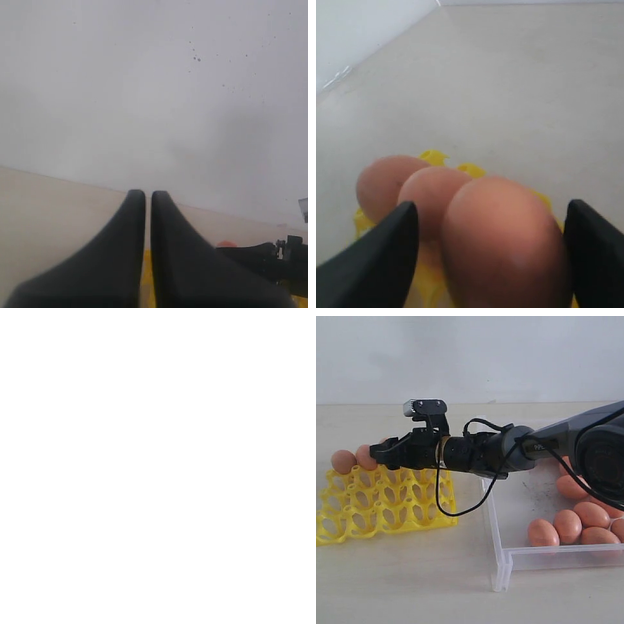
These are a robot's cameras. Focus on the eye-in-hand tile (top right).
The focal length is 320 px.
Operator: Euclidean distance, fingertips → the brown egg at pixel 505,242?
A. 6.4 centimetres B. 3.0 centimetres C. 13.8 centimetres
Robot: B
